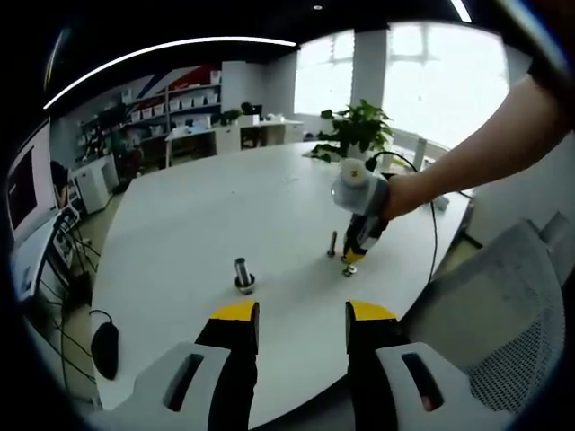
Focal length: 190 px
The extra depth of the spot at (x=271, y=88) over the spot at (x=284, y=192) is 3.605 m.
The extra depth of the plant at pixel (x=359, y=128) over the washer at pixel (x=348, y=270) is 0.497 m.
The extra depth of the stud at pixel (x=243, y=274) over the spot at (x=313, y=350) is 0.060 m.
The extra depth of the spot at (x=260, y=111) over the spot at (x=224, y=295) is 3.022 m.
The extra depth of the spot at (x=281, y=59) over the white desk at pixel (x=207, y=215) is 3.095 m.
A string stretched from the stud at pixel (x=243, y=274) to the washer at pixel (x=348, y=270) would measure 0.191 m.
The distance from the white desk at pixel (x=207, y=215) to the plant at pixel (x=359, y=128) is 0.796 m.
